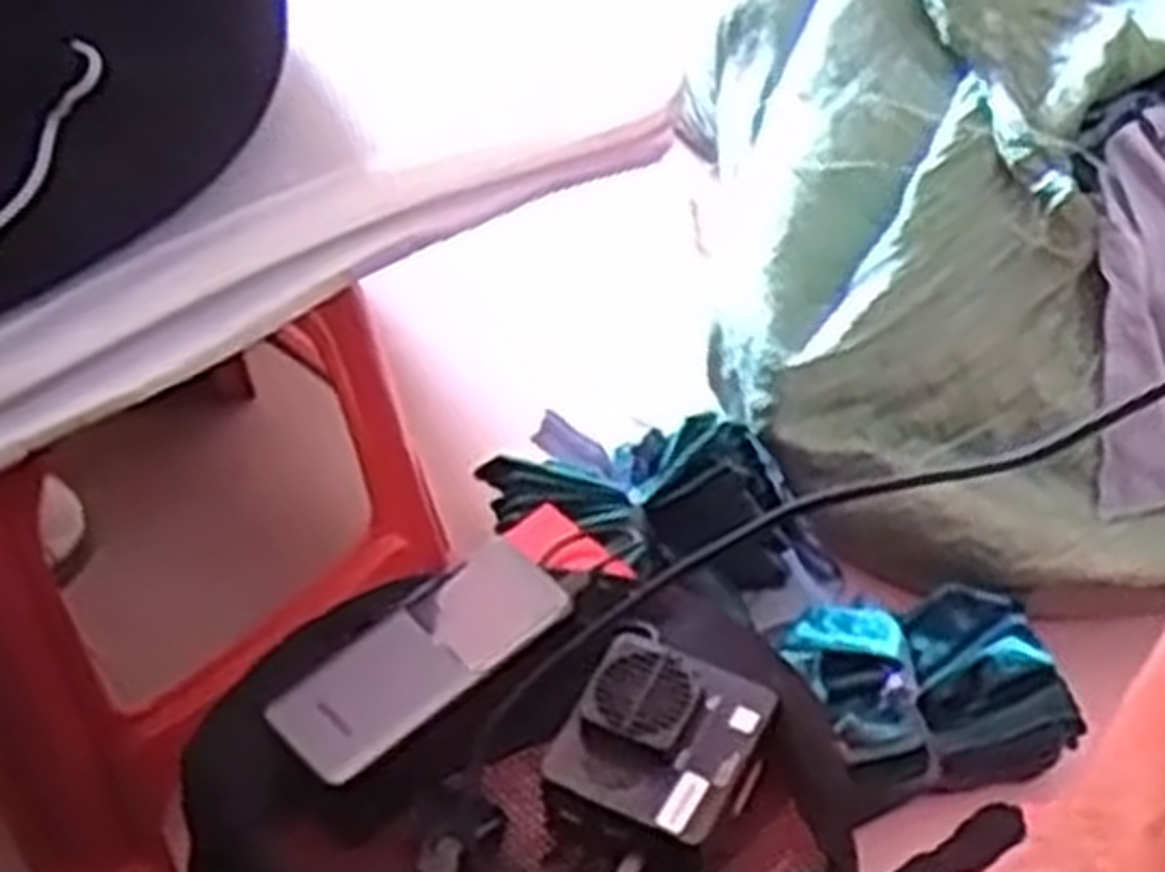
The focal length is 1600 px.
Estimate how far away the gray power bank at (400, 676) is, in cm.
67.1
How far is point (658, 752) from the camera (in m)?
0.635
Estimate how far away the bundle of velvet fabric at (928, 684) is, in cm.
105.3
